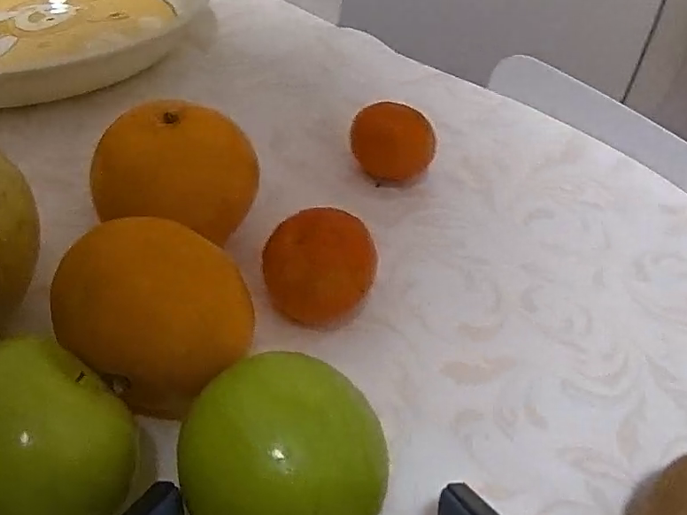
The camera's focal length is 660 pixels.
**Question:** Viewing this photo on a small screen that starts at the top and scrolls down, which of the small orange at (321, 257) or the green apple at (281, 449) comes into view first?
a: the green apple
b: the small orange
**Answer:** b

**Question:** Applying a synthetic depth-of-field filter focused right near the lens, which would lose less detail, the small orange at (321, 257) or the green apple?
a: the small orange
b: the green apple
**Answer:** b

